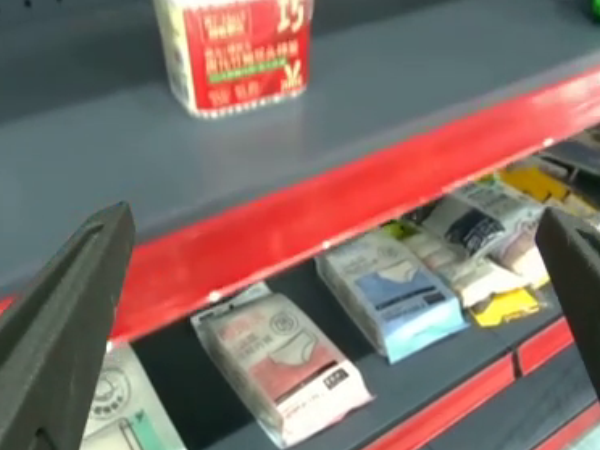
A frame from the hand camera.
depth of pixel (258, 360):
25.4 inches.
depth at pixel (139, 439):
21.2 inches.
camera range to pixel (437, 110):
13.1 inches.
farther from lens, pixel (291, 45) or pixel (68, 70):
Pixel (68, 70).
